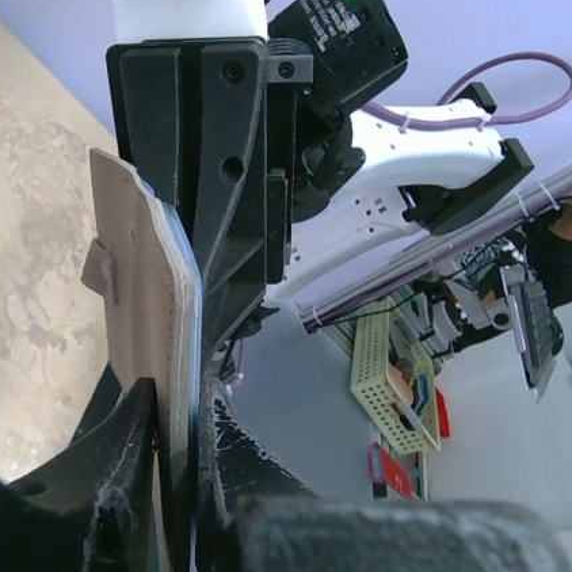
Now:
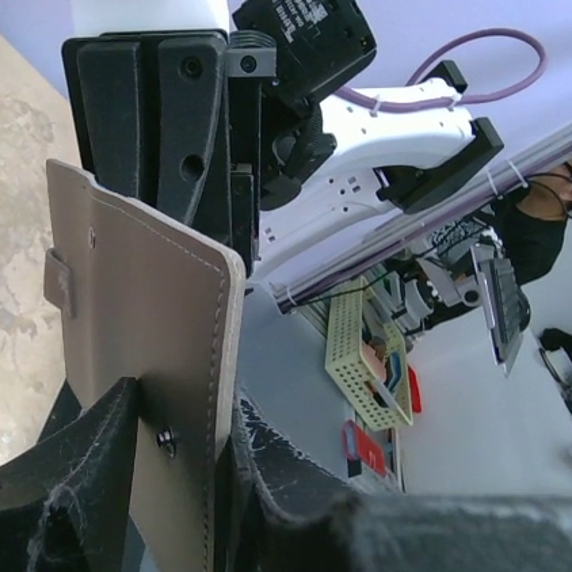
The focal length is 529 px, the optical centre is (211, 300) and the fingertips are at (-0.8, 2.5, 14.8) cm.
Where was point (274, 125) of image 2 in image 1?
[305, 135]
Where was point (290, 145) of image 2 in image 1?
[319, 157]
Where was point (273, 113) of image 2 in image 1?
[304, 122]
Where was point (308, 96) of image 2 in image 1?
[338, 107]
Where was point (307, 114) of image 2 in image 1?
[337, 125]
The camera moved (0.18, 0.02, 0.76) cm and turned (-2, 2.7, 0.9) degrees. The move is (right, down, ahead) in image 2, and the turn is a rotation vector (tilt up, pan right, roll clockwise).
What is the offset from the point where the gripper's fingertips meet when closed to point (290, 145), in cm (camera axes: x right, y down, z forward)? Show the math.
Match in image 1: (319, 157)
Lens distortion: small
With the camera's turn undone = (319, 157) rotated by (2, -2.7, -0.9) degrees = (292, 137)
Disparity in y = 137 - 145 = -8 px, too small to triangulate
Estimated depth ≈ 32.8 cm
Right of the camera = (x - centre x) * depth / focal length = (290 - 211) * 32.8 / 529 = 4.9 cm
Down from the camera = (y - centre y) * depth / focal length = (145 - 300) * 32.8 / 529 = -9.6 cm
From the fingertips = (right, down, depth) - fingertips = (4.9, -9.6, 32.8) - (-0.8, 2.5, 14.8) = (5.7, -12.1, 18.0) cm
Is that point where the fingertips would close? no
